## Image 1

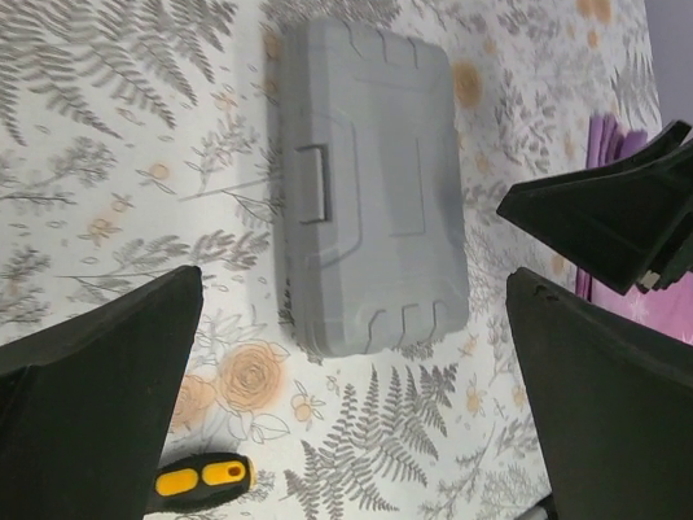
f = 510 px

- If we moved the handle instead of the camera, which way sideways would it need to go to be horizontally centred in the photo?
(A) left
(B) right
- B
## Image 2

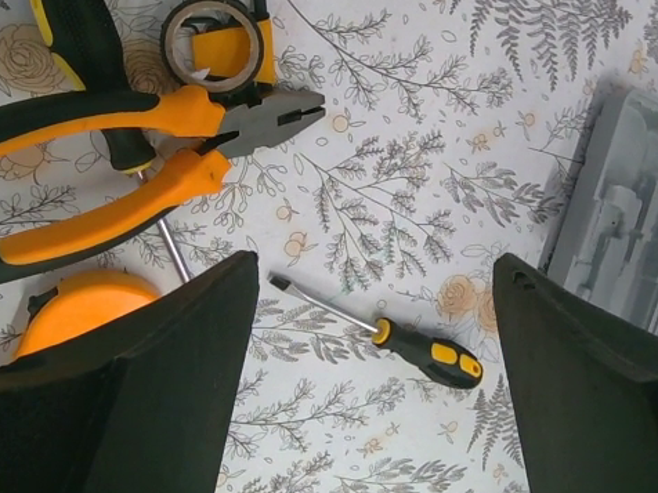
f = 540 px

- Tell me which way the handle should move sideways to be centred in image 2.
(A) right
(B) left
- B
